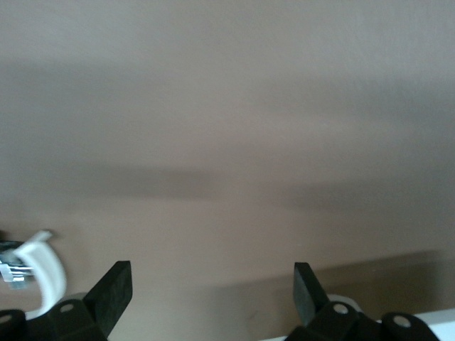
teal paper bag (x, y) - Not in frame.
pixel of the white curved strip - (43,270)
